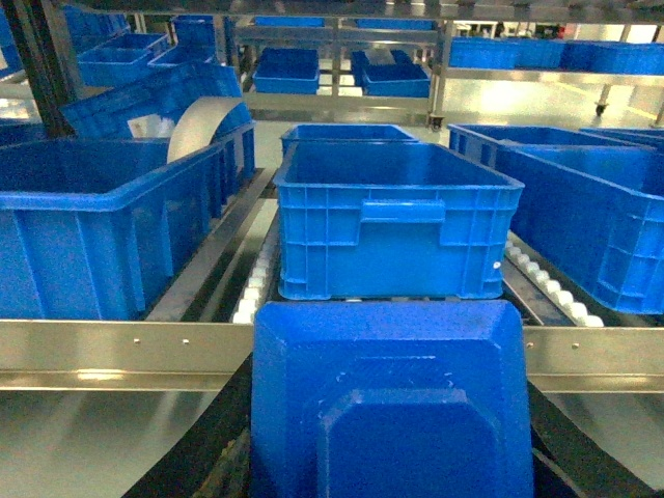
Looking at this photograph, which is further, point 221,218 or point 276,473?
point 221,218

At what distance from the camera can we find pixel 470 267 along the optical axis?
0.566 m

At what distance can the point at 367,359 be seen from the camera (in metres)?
0.064

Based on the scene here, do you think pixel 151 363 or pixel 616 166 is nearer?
pixel 151 363

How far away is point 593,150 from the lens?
892 millimetres

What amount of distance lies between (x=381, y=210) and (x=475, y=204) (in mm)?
122

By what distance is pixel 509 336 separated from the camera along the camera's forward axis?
0.220 ft

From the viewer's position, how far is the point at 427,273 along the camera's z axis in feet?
1.861

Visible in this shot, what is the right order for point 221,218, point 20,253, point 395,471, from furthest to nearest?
point 221,218 > point 20,253 > point 395,471

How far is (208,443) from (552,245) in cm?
75.5

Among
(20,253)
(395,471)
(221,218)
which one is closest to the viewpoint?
(395,471)

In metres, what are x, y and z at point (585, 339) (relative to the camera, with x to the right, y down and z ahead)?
(0.295, 0.097, 0.506)

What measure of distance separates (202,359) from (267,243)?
0.325 meters

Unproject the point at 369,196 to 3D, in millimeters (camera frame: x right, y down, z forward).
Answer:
(34, -76, 509)

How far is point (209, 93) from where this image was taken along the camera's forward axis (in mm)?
932

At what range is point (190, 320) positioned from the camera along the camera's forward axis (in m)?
0.539

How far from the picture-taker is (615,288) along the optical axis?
0.563 meters

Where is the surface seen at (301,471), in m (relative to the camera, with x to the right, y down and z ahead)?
(-0.006, 0.032, 0.064)

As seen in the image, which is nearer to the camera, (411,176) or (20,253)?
(20,253)

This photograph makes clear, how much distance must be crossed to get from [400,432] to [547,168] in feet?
2.520

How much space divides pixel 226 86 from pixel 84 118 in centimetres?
34.9

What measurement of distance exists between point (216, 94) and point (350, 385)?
1031mm

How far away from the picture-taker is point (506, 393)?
65 millimetres
